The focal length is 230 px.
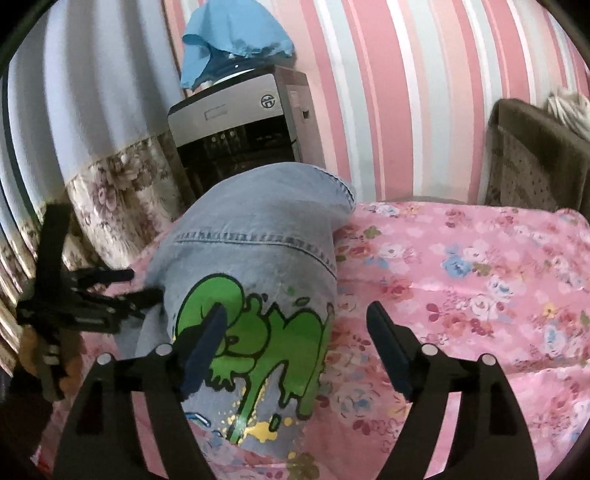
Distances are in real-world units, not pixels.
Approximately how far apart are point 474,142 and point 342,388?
2.777 ft

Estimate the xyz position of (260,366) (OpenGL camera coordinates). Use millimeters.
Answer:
(-22, -76, -124)

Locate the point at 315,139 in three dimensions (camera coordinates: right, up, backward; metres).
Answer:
(0.065, 0.340, -0.690)

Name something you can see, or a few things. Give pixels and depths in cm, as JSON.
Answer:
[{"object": "dispenser", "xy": [236, 126], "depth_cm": 48.0}]

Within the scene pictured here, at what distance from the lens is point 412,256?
0.855 ft

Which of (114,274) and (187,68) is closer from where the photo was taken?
(114,274)

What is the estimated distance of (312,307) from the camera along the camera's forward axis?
6.31 inches

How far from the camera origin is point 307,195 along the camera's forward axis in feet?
0.794

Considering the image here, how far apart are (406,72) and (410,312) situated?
0.722 meters

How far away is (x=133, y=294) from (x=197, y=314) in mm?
78

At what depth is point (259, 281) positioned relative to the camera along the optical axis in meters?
0.160

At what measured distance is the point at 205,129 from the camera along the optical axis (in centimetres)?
50.2

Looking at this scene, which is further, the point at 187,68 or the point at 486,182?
the point at 486,182

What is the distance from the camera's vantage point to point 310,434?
0.424 ft

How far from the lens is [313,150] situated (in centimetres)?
66.7

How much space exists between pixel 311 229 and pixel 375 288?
0.332ft

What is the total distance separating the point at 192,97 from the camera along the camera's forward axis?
460 mm

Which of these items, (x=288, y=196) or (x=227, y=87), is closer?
(x=288, y=196)
